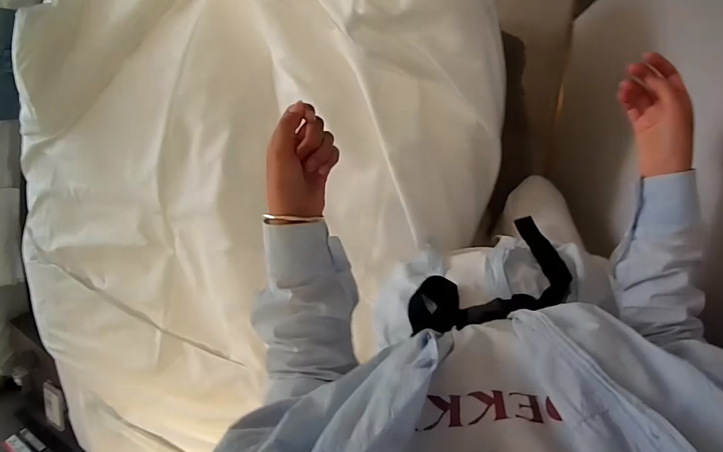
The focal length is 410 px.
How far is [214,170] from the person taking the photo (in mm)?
755

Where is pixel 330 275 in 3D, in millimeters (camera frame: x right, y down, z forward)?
(-31, 48, 402)

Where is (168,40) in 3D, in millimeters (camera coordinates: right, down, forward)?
(-422, -365, 729)

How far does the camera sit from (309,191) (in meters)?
0.399

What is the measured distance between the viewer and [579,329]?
28.2cm

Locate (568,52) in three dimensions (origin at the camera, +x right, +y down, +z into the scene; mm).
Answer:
(672, -578, 1152)

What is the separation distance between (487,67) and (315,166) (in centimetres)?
37.4

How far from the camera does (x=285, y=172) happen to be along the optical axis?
0.377 m

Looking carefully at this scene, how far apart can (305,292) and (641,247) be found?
0.325m

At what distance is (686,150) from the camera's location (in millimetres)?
295

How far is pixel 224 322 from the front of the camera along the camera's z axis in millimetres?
875

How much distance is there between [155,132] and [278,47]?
0.328 metres

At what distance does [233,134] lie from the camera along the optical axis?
2.398ft

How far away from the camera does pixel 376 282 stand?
74.7cm

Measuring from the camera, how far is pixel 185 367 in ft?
3.063
